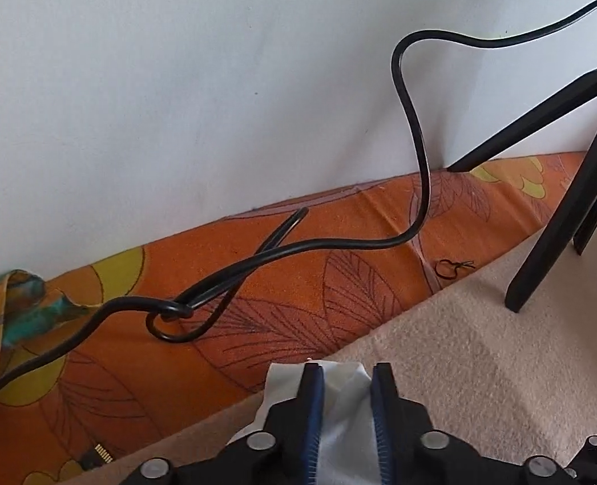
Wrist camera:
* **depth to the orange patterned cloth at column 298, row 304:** 16.7 centimeters
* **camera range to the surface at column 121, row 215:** 14.6 centimeters
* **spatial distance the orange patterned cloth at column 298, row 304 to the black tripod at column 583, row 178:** 16.7 centimeters
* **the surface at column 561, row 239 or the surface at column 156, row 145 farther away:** the surface at column 561, row 239
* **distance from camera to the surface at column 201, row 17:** 10.0 centimeters
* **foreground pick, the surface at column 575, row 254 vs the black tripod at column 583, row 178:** the black tripod at column 583, row 178
